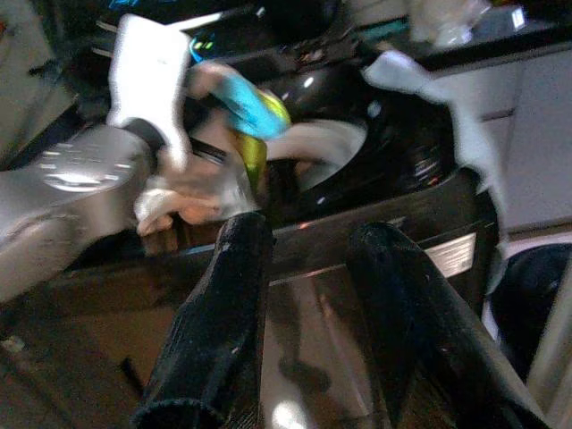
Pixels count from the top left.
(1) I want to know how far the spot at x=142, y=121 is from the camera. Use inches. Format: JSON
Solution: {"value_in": 10.7}
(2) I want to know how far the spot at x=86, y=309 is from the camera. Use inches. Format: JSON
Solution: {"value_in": 14.6}
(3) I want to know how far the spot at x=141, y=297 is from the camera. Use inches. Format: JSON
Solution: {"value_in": 14.2}
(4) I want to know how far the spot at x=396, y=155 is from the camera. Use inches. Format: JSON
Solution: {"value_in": 16.4}
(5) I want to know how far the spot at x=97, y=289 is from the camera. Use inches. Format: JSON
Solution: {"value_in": 14.0}
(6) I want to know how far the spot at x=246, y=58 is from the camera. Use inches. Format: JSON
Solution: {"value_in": 23.7}
